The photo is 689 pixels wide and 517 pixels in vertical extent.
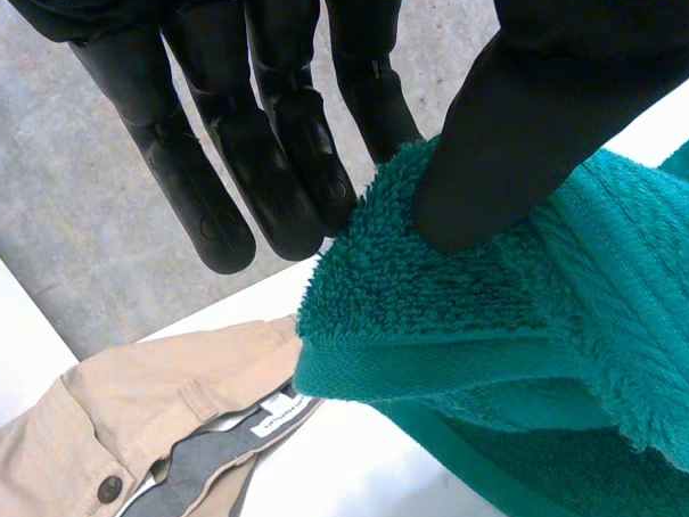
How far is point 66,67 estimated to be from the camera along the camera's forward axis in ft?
1.97

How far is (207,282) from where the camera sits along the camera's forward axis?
2.354ft

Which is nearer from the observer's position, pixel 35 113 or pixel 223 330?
pixel 223 330

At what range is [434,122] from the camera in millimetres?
719

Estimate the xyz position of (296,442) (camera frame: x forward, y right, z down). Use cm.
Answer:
(32.3, -3.5, 13.4)

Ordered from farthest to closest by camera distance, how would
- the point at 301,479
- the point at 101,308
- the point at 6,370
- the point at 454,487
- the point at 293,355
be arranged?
the point at 101,308 > the point at 6,370 > the point at 293,355 > the point at 301,479 > the point at 454,487

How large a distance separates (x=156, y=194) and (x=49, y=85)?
0.629ft

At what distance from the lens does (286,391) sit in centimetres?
36.9

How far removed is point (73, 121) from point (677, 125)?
811mm

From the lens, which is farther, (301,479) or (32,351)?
(32,351)

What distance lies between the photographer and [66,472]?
34.1cm

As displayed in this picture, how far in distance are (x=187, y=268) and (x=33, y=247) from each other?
8.55 inches

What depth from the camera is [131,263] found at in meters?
0.69

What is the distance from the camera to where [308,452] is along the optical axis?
309 mm

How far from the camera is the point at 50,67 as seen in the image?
0.60 meters

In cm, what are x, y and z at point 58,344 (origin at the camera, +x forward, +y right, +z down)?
(67.4, -43.4, 13.1)

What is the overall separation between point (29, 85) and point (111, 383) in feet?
1.49

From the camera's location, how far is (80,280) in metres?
0.68

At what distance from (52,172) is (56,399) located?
37.4 centimetres

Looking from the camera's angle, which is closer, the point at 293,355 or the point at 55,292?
the point at 293,355

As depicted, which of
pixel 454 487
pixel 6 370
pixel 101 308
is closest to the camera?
pixel 454 487

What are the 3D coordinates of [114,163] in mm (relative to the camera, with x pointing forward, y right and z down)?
(645, -331, -137)

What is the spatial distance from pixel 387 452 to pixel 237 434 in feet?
0.38
